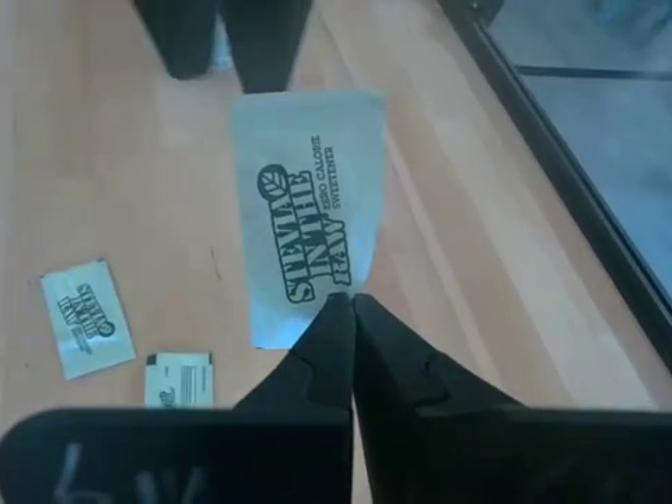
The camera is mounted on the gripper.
In this image, which is closer: the surface at (480, 193) or the surface at (149, 101)?
[A] the surface at (149, 101) [B] the surface at (480, 193)
Answer:
[A] the surface at (149, 101)
the surface at (356, 83) or the surface at (620, 74) nearer to camera
[A] the surface at (356, 83) [B] the surface at (620, 74)
Answer:
[A] the surface at (356, 83)
Length of the straight line joining the surface at (356, 83) and the surface at (482, 125)?
[A] 0.062 m [B] 0.127 m [C] 0.257 m [D] 0.031 m
Answer:
[B] 0.127 m
